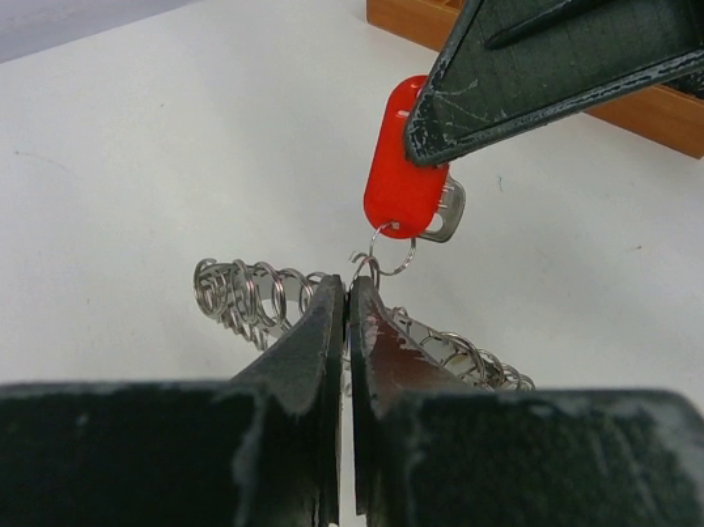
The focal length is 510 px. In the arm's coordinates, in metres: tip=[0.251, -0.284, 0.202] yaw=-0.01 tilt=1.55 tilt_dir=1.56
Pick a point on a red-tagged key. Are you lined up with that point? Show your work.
Red-tagged key: pixel (402, 199)
Spot straight below the gripper: (360, 454)
Offset right in the picture ≈ 0.016 m
Offset up in the picture ≈ 0.016 m
Picture right, in the arm's axes = (cos(yaw), sin(yaw)) = (cos(-0.01), sin(-0.01)) = (1.000, -0.010)
Picture up, in the arm's axes = (-sin(yaw), cos(yaw)) = (0.010, 1.000)
Move = offset right × picture right + offset up × picture up = 0.016 × (1.000, -0.010) + 0.016 × (0.010, 1.000) = (0.016, 0.016) m
Target = tip + move = (0.251, -0.284) + (0.016, 0.016) = (0.267, -0.268) m
Distance to move = √(0.016² + 0.016²) = 0.023 m
Lined up (within 0.02 m)? 0.023 ≥ 0.02, so no
